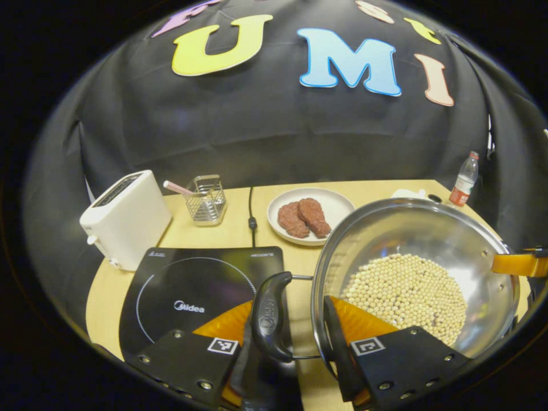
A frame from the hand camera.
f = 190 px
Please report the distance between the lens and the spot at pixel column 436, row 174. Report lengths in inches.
Approximately 24.5 in
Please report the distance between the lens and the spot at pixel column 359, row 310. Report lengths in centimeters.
Approximately 9.3 cm
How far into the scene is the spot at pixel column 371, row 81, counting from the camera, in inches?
Approximately 16.2 in
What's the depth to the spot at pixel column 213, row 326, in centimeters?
Approximately 8.2 cm
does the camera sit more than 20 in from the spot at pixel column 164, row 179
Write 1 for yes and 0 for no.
1
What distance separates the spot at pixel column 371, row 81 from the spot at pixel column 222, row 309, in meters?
Approximately 0.775 m
